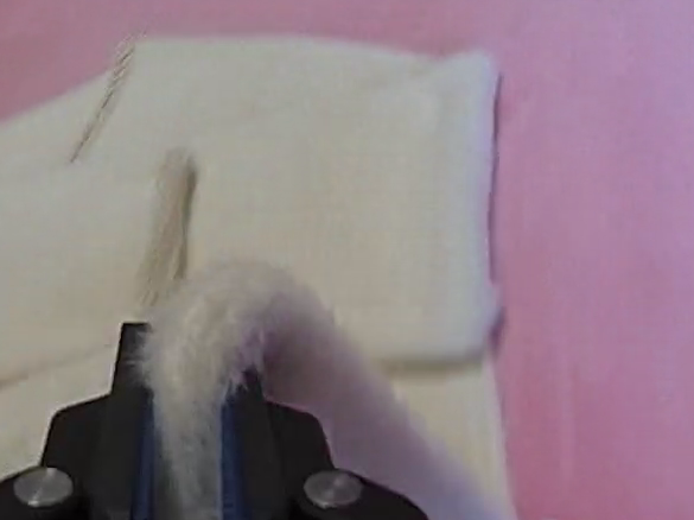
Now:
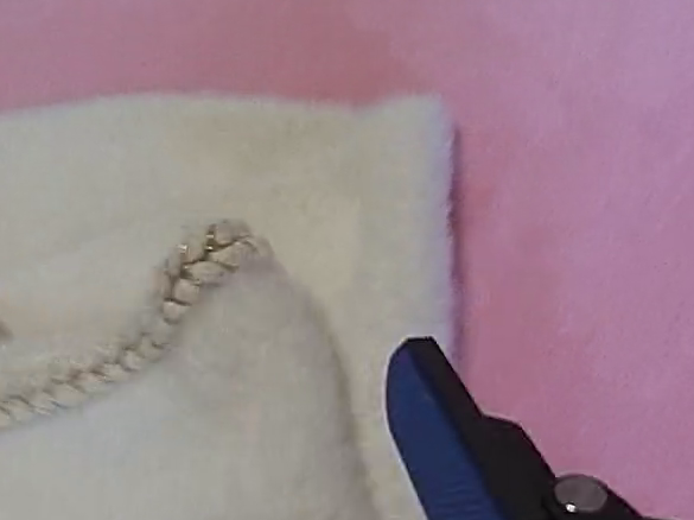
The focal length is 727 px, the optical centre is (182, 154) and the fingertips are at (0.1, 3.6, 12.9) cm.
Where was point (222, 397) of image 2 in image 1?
[347, 200]
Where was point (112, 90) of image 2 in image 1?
[270, 31]
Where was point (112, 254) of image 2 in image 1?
[272, 126]
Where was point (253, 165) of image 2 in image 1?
[368, 82]
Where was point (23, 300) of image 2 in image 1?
[206, 152]
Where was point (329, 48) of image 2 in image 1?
[422, 24]
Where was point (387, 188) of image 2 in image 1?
[454, 99]
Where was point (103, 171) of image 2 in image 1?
[266, 79]
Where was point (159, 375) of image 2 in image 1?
[300, 194]
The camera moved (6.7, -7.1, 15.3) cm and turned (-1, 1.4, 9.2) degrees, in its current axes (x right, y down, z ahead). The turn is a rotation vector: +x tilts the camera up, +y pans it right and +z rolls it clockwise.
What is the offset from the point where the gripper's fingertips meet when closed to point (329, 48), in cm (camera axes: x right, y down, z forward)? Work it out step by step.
In image 1: (422, 24)
Lens distortion: too large to triangulate
Depth ≈ 30.1 cm
Right of the camera ≈ 6.2 cm
Down from the camera ≈ -4.5 cm
From the fingertips = (right, down, depth) − fingertips = (6.2, -4.5, 30.1) − (0.1, 3.6, 12.9) = (6.1, -8.1, 17.2) cm
Between the fingers? no
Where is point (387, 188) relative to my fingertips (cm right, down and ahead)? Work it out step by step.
In image 1: (454, 99)
Lens distortion: too large to triangulate
Depth ≈ 22.7 cm
Right of the camera ≈ 6.6 cm
Down from the camera ≈ 1.1 cm
From the fingertips = (right, down, depth) − fingertips = (6.6, 1.1, 22.7) − (0.1, 3.6, 12.9) = (6.5, -2.5, 9.8) cm
Between the fingers? no
